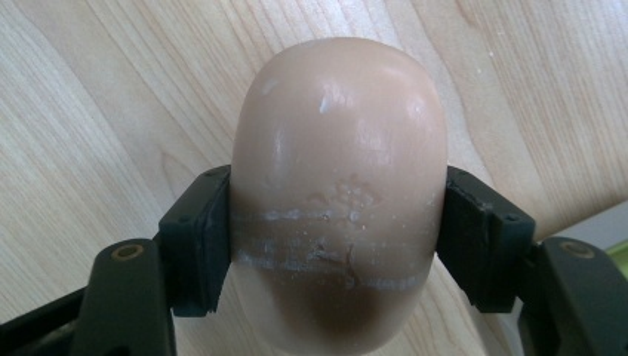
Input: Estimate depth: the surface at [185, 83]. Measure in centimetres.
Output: 12.2 centimetres
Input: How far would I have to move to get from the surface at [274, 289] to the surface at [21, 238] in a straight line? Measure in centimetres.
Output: 11.9 centimetres
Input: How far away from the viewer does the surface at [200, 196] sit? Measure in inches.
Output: 3.1 inches
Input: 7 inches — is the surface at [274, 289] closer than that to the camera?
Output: yep
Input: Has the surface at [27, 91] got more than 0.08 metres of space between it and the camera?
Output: yep
